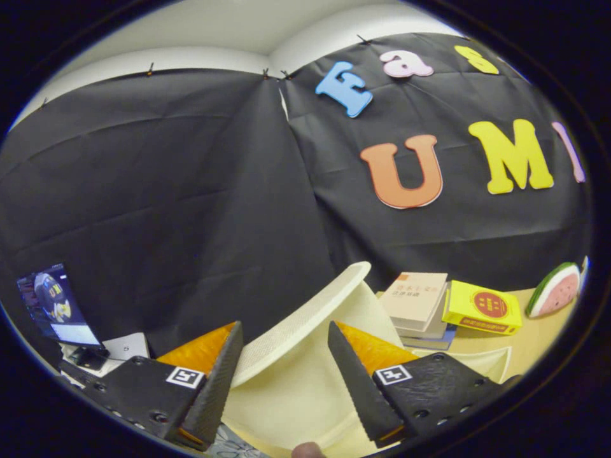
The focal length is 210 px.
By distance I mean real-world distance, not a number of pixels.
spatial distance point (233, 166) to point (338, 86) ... 69.6 cm.
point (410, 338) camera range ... 39.5 cm.
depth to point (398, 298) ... 49.5 cm.
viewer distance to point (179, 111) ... 58.5 cm.
